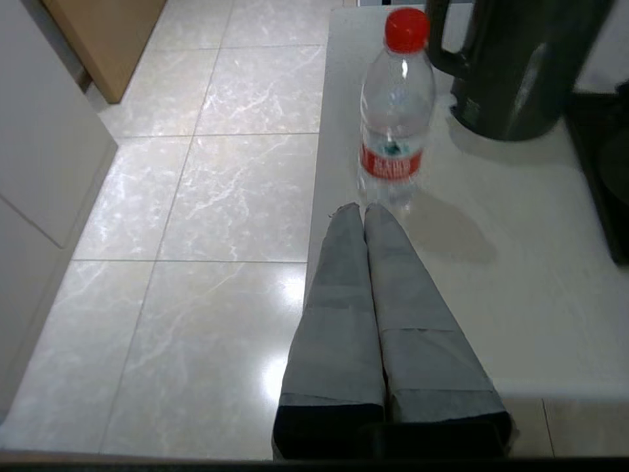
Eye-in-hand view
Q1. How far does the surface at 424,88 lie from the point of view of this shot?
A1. Looks like 14 in.

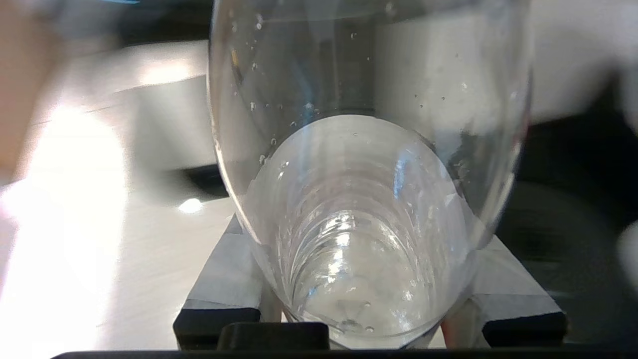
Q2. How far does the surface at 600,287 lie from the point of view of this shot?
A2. Looks like 10 in.

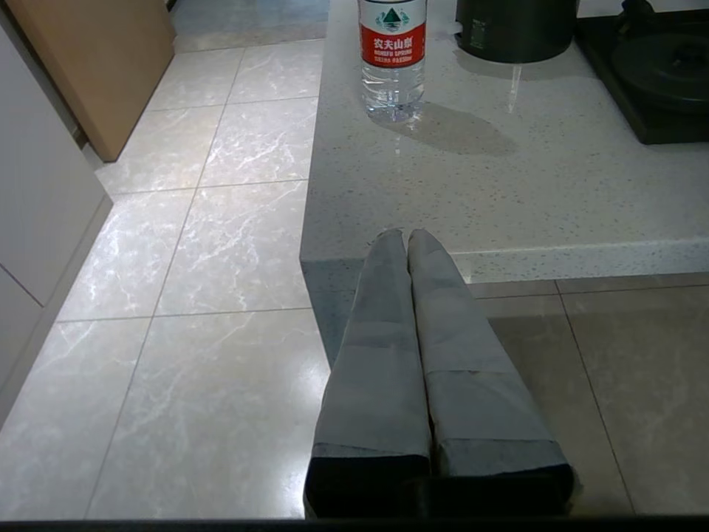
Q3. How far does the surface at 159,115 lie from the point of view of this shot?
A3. Looks like 89 in.

